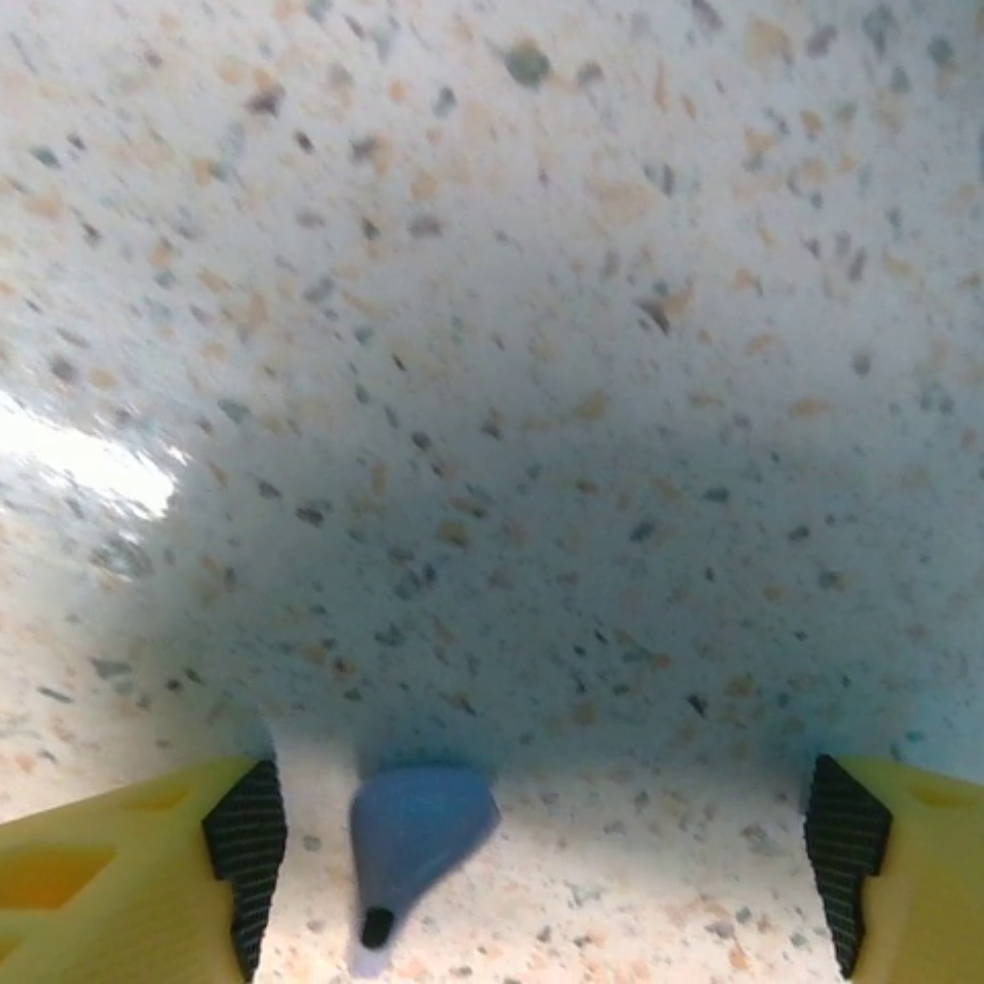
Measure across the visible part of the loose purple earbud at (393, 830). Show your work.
Actual size ≈ 1.3 cm
Endpoints: (355, 793), (440, 876)
Apparent size = √((440 − 355)² + (876 − 793)²) = 119 px
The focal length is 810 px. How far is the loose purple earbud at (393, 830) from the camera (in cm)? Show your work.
Distance = focal length × actual size ÷ apparent size = 810 × 1.3 ÷ 119 = 8.8 cm
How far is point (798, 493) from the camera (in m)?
0.082
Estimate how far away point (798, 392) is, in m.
0.078
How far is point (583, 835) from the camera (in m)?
0.095
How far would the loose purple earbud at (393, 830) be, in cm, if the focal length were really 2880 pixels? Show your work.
Distance = focal length × actual size ÷ apparent size = 2880 × 1.3 ÷ 119 = 31.5 cm
